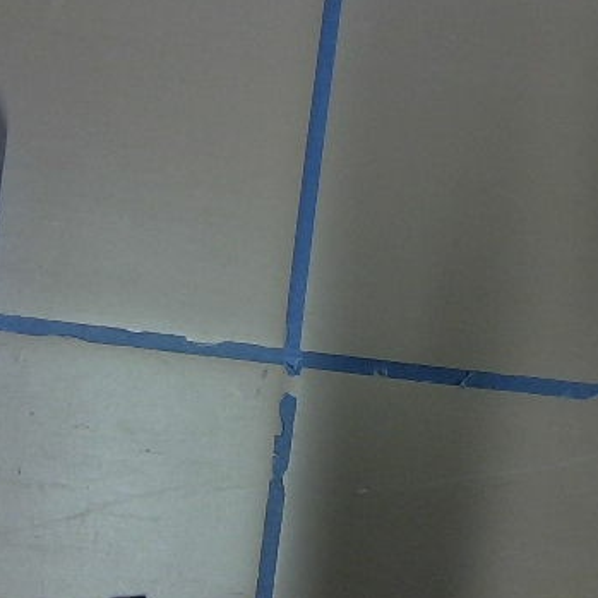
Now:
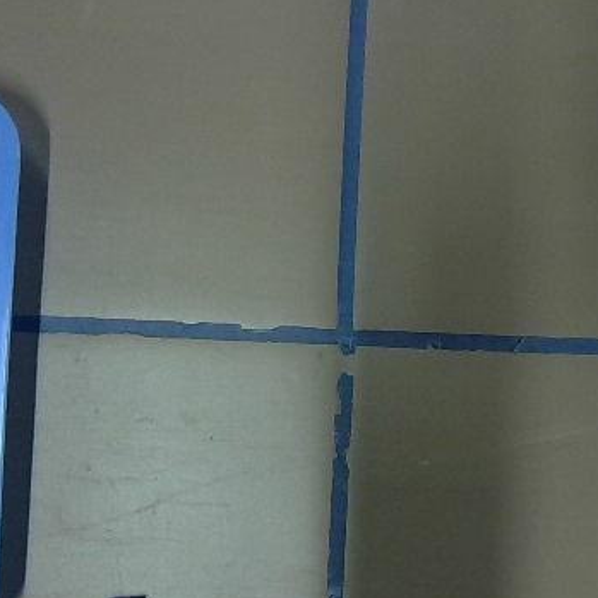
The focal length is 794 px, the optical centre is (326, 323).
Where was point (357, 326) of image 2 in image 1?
[304, 347]
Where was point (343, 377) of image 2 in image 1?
[286, 398]
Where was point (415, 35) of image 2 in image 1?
[384, 59]
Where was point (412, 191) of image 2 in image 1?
[369, 215]
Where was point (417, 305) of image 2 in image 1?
[366, 331]
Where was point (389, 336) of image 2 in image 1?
[336, 360]
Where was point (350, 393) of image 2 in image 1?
[292, 414]
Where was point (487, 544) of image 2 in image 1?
[420, 578]
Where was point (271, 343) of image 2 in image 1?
[216, 358]
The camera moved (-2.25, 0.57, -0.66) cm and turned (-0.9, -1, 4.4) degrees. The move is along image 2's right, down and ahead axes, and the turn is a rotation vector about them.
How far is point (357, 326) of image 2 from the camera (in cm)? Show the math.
Match in image 1: (304, 347)
Lens distortion: small
Corrected for the turn = (304, 347) rotated by (0.9, 1, -4.4) degrees = (319, 336)
Disparity in x = 319 − 357 = -38 px
Pixels from centre = 319 − 326 = -7 px
Depth = (focal length × move right − pixels from centre × move ahead) ÷ disparity = (794 × (-2.25) − (-7) × (-0.66)) ÷ (-38) = (-1786.5 − 4.62) ÷ (-38) = -1791.12 ÷ (-38) = 47.1 cm
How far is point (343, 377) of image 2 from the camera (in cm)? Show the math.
Match in image 1: (286, 398)
Lens distortion: small
Corrected for the turn = (286, 398) rotated by (0.9, 1, -4.4) degrees = (305, 388)
Disparity in x = 305 − 343 = -38 px
Pixels from centre = 305 − 326 = -21 px
Depth = (focal length × move right − pixels from centre × move ahead) ÷ disparity = (794 × (-2.25) − (-21) × (-0.66)) ÷ (-38) = (-1786.5 − 13.86) ÷ (-38) = -1800.36 ÷ (-38) = 47.4 cm
